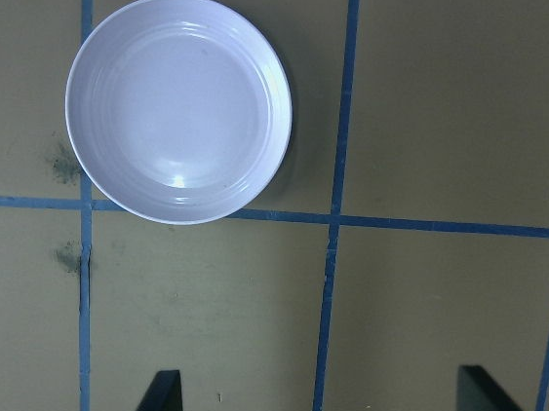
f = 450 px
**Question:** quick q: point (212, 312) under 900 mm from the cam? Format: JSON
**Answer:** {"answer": true}

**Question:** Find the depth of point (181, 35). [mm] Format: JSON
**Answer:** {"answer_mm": 413}

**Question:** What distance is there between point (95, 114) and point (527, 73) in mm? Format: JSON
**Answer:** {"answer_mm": 408}

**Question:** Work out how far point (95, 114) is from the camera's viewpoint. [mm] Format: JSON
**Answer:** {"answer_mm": 416}

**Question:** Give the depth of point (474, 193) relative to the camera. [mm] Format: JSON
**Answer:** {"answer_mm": 442}

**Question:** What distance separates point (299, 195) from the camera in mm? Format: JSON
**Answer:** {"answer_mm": 441}

